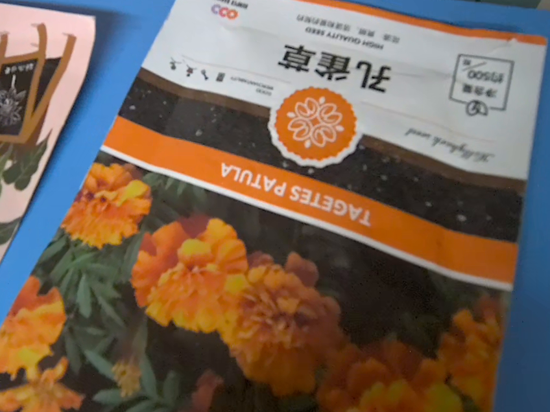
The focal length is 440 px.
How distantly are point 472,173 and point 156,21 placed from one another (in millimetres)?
106

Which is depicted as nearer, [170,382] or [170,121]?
[170,382]

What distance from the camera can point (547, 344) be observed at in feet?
0.358

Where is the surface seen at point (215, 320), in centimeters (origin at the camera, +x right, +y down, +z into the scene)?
(-1.5, 2.5, 10.7)

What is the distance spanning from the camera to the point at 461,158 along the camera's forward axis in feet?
0.401

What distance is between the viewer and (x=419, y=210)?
0.117 m

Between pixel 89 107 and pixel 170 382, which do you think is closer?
pixel 170 382

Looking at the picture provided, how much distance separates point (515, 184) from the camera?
12.1 cm

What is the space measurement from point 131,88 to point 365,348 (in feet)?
0.306

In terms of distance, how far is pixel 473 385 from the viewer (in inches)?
4.13

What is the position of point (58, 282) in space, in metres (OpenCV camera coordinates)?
(-0.056, 0.018, 0.109)

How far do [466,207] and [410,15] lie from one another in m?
0.060

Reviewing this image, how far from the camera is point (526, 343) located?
0.359ft

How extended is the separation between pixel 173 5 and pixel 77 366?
0.108m

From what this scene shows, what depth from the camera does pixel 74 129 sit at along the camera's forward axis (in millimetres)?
125

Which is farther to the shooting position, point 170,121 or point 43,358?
point 170,121

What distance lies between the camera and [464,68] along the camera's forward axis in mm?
131

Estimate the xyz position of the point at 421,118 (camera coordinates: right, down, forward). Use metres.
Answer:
(0.041, -0.024, 0.125)

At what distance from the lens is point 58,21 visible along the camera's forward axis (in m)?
0.129

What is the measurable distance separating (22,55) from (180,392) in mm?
108

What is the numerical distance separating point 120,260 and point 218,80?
0.057 m
